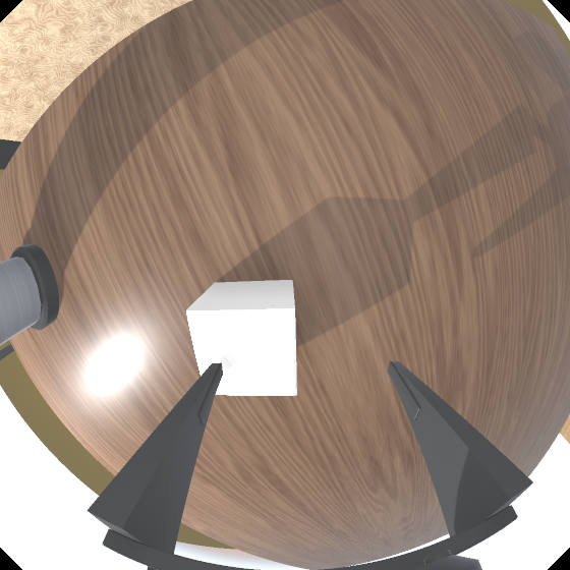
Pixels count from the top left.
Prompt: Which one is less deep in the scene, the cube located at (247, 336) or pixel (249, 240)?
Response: The cube located at (247, 336).

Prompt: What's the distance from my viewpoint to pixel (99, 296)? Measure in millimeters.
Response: About 162 mm.

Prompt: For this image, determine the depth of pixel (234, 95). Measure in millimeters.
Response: About 122 mm.

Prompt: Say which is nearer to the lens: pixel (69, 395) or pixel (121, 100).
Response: Pixel (121, 100).

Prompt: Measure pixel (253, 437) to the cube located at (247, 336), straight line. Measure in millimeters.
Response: About 154 mm.

